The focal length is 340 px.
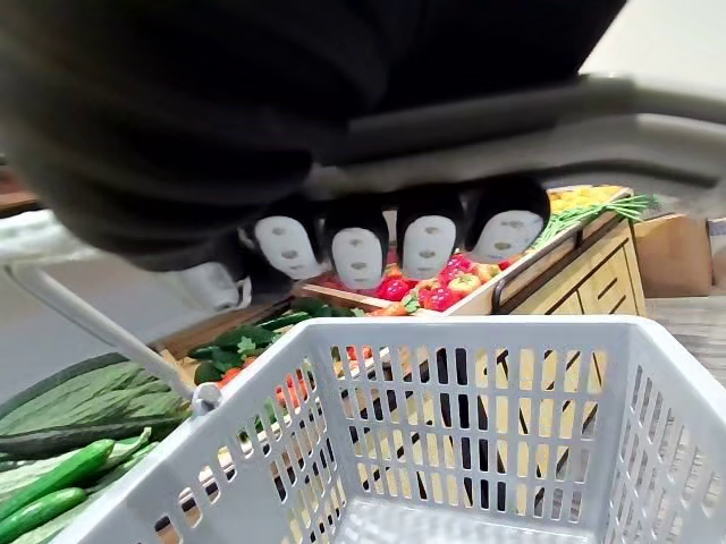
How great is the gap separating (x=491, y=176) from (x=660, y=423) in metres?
0.20

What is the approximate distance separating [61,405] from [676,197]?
2.498 ft

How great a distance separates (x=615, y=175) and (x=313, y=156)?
6.1 cm

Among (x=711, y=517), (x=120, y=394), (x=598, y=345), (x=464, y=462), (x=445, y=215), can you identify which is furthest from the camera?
(x=120, y=394)

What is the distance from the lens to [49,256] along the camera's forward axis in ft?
0.32

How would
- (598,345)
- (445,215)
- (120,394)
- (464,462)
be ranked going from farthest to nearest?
(120,394) → (464,462) → (598,345) → (445,215)

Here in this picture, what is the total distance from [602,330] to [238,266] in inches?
9.63

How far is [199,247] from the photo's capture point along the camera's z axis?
0.239ft

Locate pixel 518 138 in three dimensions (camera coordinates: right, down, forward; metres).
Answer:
(0.030, -0.027, 0.064)

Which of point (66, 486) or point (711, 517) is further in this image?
point (66, 486)

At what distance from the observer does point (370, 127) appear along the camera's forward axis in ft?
0.21

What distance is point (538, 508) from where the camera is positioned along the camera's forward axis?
291mm

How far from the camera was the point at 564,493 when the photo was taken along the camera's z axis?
275 mm

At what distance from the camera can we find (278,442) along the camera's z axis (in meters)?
0.25

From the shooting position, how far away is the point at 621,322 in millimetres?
226

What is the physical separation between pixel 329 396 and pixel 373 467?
0.281 ft

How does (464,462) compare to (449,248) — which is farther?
(464,462)

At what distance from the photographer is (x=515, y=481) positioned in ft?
0.93

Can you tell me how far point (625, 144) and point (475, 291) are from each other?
2.188ft

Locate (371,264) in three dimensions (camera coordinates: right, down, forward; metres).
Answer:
(0.004, -0.006, 0.087)

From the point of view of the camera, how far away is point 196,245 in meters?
0.07

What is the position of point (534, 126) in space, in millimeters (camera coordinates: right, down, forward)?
(32, -29, 61)
